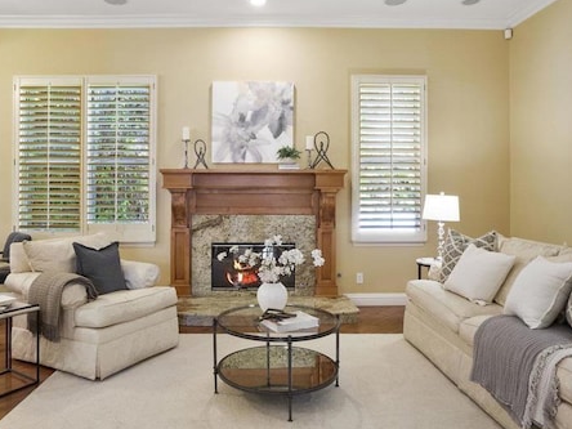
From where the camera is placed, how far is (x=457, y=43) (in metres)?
5.06

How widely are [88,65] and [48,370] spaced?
3.31 m

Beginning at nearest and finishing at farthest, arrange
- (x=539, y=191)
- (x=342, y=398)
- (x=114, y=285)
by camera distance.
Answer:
(x=342, y=398) → (x=114, y=285) → (x=539, y=191)

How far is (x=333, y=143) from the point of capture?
498 centimetres

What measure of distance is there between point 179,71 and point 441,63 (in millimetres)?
3013

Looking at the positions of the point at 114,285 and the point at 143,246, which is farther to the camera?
the point at 143,246

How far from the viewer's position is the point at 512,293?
109 inches

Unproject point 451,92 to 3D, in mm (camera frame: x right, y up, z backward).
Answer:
(1901, 1420, -5082)

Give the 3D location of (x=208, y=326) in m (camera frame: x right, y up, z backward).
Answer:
(-0.76, -1.08, -4.25)

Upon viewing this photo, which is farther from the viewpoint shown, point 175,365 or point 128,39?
point 128,39

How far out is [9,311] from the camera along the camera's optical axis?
9.03 ft

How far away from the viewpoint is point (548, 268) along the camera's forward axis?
2684 millimetres

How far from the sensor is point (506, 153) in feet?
17.0

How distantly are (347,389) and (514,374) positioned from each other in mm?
1048

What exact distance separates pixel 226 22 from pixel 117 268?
3.00m

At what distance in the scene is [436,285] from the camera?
3701 mm

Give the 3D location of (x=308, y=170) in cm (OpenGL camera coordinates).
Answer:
(24, 48, -471)

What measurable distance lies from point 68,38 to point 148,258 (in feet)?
8.79

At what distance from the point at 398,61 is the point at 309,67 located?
3.39ft

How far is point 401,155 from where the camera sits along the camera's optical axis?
502 cm

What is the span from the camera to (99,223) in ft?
15.7

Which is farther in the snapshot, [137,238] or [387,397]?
[137,238]

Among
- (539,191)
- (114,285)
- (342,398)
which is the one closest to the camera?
(342,398)
